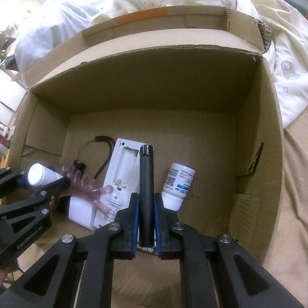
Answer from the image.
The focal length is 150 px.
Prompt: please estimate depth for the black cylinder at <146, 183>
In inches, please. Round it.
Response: 5 inches

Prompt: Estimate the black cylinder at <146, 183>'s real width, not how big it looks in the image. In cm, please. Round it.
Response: 1 centimetre

